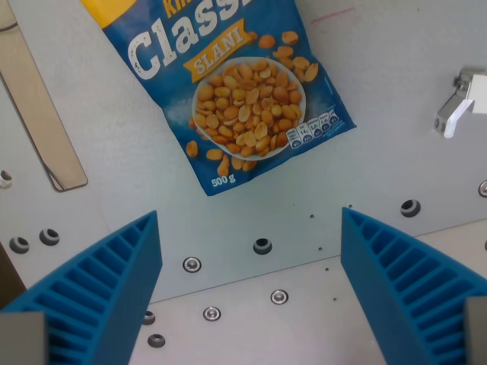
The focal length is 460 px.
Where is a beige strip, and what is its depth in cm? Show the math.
Location: (38, 106)
Opposite edges: (14, 105), (47, 90)
Apparent size = sqrt((47 - 14)**2 + (105 - 90)**2) = 36 px
Actual size ~ 3.0 cm
Depth = focal length * actual size / apparent size = 460 * 3.0 / 36 = 38.3 cm
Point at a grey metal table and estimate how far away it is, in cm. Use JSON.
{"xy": [365, 176], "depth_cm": 41.6}
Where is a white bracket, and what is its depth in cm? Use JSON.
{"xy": [463, 103], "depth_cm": 37.6}
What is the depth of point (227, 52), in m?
0.336
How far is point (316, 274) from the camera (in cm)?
45.8
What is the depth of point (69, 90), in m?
0.377
